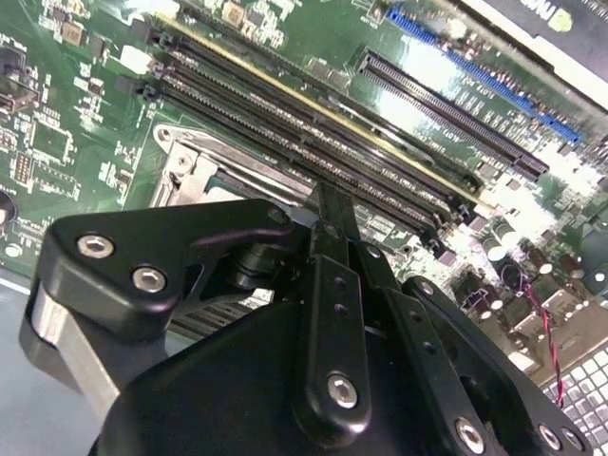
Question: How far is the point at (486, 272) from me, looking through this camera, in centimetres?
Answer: about 19 centimetres

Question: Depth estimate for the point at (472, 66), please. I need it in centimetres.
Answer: about 14 centimetres

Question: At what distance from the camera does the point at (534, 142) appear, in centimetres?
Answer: about 16 centimetres

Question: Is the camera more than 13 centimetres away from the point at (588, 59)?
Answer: no

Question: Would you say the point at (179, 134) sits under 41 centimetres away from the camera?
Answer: yes

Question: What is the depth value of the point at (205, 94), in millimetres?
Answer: about 155 millimetres

